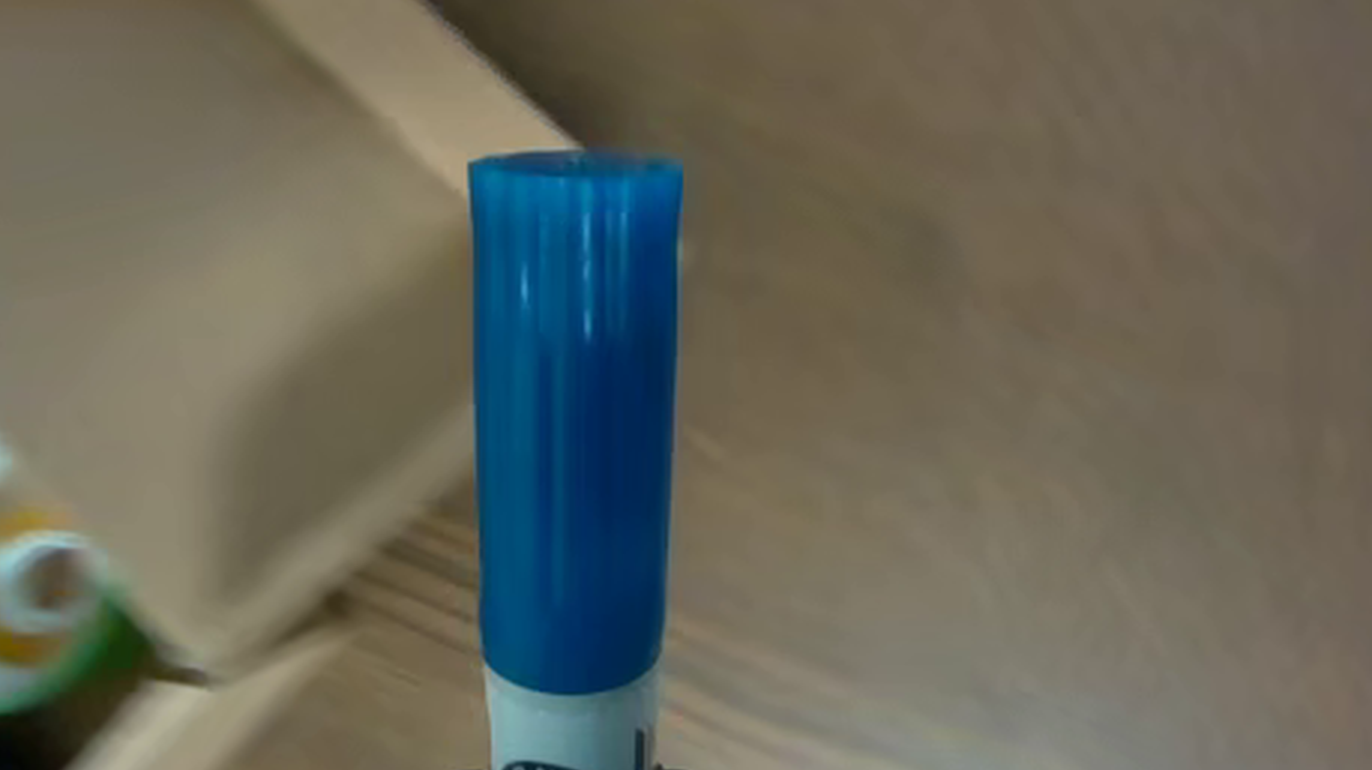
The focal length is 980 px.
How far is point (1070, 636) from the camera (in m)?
0.28
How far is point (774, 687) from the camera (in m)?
0.29
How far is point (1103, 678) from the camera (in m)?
0.28
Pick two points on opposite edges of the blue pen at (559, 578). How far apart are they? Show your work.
True size ≈ 1.4 cm
Edge pixels: (483, 578), (663, 578)
Size in the image = 663 - 483 = 180 px
